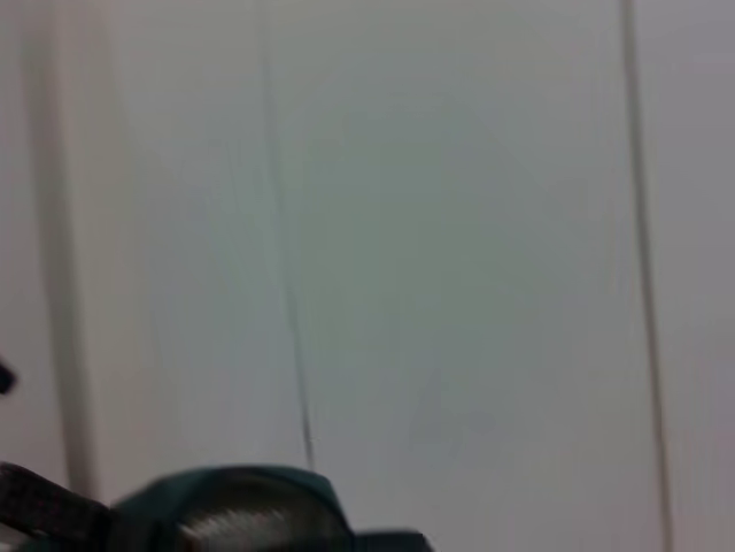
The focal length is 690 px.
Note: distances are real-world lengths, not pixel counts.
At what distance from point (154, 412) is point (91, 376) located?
11.56 inches

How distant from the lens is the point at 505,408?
1.629ft

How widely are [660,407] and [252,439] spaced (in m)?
0.500

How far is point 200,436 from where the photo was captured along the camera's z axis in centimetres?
90.2

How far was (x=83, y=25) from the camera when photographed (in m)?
1.142

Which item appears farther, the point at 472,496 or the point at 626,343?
the point at 472,496

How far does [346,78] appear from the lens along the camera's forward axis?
59.6 cm

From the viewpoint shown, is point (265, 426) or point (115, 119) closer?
point (265, 426)

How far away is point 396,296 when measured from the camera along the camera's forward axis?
0.573 meters

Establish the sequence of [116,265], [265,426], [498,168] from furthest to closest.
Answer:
[116,265] > [265,426] > [498,168]

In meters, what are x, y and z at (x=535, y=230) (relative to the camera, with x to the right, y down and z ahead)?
(0.106, -0.032, 0.463)

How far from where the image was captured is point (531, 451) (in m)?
0.484

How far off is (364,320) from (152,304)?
19.63 inches

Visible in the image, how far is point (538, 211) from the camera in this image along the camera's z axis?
1.510 feet

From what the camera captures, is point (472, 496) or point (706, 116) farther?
point (472, 496)

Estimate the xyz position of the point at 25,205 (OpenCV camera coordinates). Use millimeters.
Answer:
(-678, -142, 1361)

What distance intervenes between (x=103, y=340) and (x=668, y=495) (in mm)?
1008

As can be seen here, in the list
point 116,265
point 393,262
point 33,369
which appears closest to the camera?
point 393,262

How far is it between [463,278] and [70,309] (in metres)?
1.089

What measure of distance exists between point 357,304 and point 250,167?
220 millimetres

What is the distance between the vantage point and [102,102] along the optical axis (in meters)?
1.108

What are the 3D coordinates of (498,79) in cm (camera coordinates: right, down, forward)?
(8.4, -13.5, 47.5)

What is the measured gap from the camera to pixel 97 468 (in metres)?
1.277
